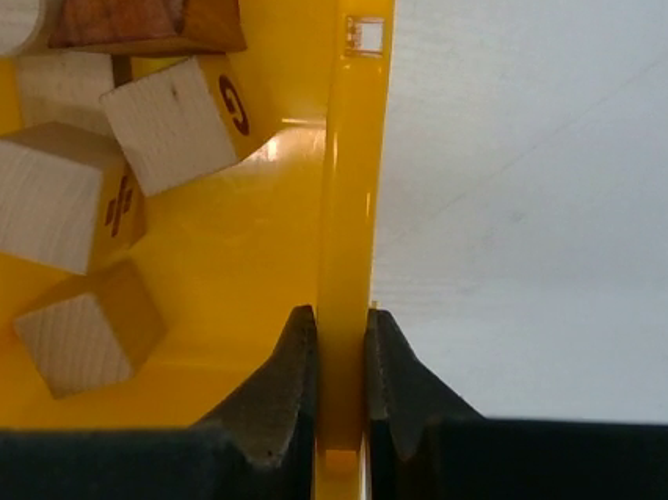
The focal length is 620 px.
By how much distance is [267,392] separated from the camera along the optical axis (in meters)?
0.092

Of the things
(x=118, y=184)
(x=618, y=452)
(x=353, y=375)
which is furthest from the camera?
(x=118, y=184)

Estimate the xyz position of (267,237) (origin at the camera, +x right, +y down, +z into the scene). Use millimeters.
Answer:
(-22, -4, 205)

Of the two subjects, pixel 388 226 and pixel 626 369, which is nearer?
pixel 388 226

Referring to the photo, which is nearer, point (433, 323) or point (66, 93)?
point (66, 93)

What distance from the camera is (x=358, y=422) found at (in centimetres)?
11.7

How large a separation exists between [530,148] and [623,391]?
114 mm

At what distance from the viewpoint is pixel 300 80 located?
18.8cm

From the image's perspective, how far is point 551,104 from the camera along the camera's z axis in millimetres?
223

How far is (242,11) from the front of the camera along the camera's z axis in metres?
0.179

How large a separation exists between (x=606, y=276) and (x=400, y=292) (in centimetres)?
8.4

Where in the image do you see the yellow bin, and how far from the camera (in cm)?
[355, 130], 10.7 cm

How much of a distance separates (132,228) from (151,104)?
0.044 meters

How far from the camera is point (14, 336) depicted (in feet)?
0.608

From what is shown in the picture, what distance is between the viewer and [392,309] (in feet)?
0.777

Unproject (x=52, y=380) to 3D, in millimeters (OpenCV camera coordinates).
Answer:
(-83, 38, 183)

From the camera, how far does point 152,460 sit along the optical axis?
0.112ft

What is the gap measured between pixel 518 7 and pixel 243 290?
0.137m

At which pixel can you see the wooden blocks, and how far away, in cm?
(176, 123), 16.2 cm
